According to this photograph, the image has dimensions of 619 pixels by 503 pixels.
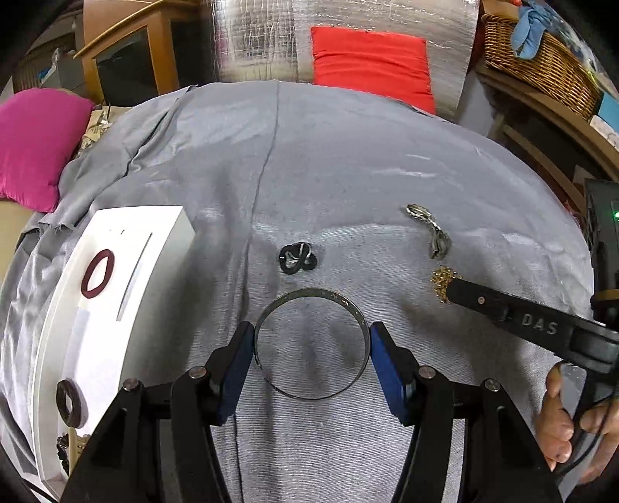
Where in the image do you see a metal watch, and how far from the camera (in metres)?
(433,232), 0.221 metres

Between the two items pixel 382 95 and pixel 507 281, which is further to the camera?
pixel 382 95

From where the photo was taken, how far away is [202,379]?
0.068 meters

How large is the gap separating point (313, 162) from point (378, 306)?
0.754ft

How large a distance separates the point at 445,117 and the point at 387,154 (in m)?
0.738

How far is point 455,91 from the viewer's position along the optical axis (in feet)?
2.009

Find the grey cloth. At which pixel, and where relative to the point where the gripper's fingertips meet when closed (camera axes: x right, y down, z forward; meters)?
(348, 174), offset (0.052, -0.155, 0.165)

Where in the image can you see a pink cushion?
[35,147]

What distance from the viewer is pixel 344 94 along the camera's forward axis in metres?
0.490

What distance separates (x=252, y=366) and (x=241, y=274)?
82 mm

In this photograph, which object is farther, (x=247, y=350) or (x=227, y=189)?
(x=227, y=189)

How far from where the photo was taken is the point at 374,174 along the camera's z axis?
0.972 ft

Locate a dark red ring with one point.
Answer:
[98, 274]

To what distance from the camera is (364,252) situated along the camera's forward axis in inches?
8.62

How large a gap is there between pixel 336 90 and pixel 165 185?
1.601 ft

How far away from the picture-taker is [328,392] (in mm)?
145

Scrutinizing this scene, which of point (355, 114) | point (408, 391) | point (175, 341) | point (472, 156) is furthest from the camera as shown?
point (355, 114)

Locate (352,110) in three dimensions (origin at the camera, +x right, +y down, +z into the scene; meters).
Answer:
(0.102, -0.366, 0.469)

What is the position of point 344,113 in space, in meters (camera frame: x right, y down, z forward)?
(0.081, -0.345, 0.455)

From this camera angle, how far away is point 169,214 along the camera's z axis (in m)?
0.182

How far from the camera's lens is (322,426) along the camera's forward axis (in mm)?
130

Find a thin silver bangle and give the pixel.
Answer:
[271, 310]

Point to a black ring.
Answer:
[69,402]
